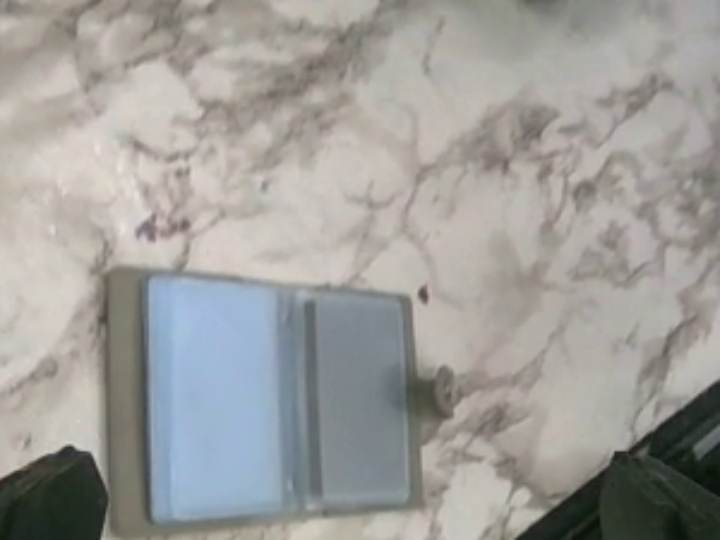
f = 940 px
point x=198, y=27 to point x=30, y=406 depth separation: 78 millimeters
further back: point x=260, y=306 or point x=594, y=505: point x=594, y=505
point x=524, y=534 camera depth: 500 millimeters
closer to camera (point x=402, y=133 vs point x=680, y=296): point x=402, y=133
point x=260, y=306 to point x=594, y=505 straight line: 258 millimeters
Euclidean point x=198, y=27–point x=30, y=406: 179 millimeters
